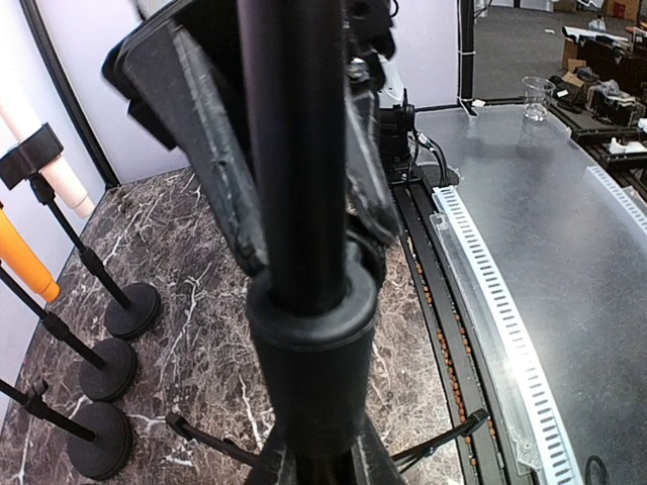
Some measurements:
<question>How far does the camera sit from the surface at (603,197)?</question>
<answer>About 50.2 cm.</answer>
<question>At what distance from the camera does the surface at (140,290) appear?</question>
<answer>That's 52.6 cm.</answer>
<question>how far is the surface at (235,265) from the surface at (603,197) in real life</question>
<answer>Estimated: 69.3 cm.</answer>
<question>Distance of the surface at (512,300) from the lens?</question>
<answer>40.9 cm or so.</answer>
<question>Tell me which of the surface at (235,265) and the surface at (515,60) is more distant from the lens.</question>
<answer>the surface at (515,60)</answer>
